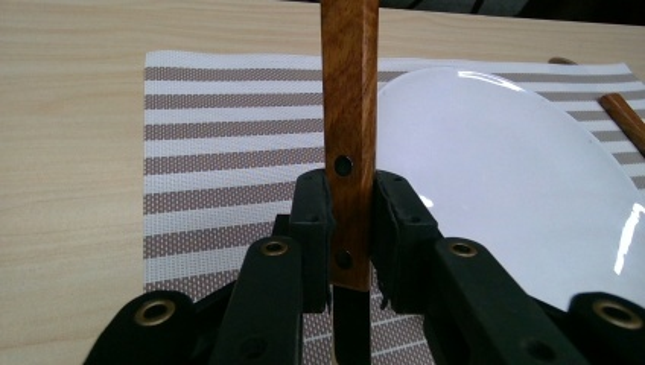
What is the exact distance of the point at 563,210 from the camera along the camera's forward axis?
8.46 inches

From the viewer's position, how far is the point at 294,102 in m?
0.218

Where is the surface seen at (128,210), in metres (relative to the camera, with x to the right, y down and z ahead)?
(-0.095, 0.014, 0.161)

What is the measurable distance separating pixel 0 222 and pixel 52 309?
0.049 m

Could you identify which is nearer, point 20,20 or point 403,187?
point 403,187

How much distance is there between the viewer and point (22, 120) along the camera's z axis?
0.566 ft

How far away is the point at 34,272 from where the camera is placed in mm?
140

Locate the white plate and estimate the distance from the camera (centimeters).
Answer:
(504,160), 22.6 centimeters

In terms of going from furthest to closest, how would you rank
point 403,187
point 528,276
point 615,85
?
point 615,85
point 528,276
point 403,187

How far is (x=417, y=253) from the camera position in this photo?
0.252 ft

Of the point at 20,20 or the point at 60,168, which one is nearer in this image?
the point at 60,168

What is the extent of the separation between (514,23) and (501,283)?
37.0 cm

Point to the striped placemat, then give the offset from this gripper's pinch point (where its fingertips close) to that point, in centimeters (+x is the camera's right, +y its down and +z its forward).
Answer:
[221,128], offset (-7.0, -4.0, 8.3)

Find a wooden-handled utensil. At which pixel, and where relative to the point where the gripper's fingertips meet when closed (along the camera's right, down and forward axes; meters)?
(350, 114), offset (-0.002, -0.025, -0.028)

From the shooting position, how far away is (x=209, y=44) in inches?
9.00

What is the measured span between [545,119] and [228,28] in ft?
0.801

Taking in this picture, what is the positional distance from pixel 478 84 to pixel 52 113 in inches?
10.79

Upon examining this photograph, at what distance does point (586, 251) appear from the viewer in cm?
20.2

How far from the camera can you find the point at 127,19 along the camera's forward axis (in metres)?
0.224

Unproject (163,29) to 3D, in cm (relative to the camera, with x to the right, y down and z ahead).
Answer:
(-11.0, -10.6, 22.7)
